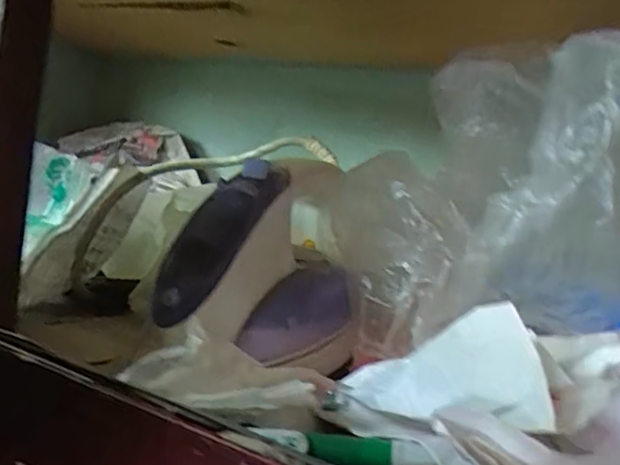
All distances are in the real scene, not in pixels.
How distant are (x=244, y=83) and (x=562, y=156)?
19.56 inches

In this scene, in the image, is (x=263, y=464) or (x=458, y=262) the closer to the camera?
(x=263, y=464)

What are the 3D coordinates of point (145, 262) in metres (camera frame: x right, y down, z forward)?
(-0.134, 0.025, 0.454)

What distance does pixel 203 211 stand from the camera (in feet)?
0.856

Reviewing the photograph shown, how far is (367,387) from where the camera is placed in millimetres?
220

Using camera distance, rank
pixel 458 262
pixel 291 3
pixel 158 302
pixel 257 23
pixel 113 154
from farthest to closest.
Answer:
pixel 113 154 > pixel 257 23 > pixel 291 3 > pixel 158 302 > pixel 458 262

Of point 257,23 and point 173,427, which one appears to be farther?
point 257,23

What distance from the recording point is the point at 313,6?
37.3cm

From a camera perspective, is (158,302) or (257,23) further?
(257,23)

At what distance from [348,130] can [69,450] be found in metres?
0.462

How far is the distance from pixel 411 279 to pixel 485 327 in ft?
0.191

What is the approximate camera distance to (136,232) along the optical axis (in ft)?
1.527

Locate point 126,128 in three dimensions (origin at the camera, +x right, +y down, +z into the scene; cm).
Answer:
(-22.0, -12.6, 66.9)

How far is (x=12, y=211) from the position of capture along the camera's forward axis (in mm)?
205

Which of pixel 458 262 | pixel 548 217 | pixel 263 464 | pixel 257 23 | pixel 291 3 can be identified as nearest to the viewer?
pixel 263 464

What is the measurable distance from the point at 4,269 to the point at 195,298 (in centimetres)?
7.1

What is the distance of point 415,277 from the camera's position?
230 mm

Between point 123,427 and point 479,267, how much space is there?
0.126 metres

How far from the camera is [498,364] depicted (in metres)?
0.171

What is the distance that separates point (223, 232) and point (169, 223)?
0.173 meters

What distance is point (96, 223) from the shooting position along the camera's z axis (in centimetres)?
37.9

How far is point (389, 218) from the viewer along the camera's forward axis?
252 mm

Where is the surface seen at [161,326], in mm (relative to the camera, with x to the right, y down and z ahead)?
(-62, 39, 231)
